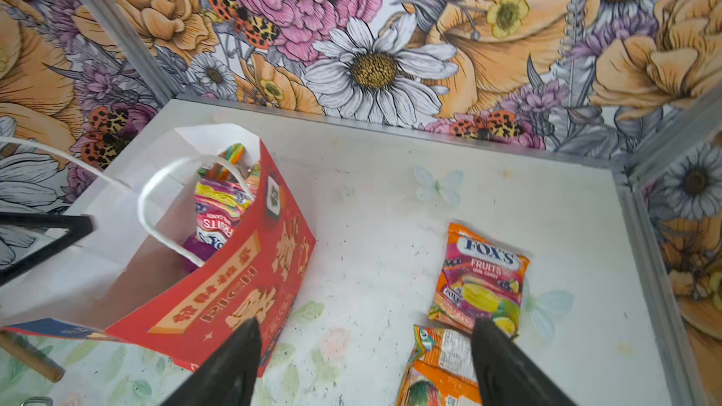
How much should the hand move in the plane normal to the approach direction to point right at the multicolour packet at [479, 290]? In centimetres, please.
right: 17.7 centimetres, then down: 23.8 centimetres
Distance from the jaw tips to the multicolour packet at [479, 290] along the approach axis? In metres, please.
0.234 metres
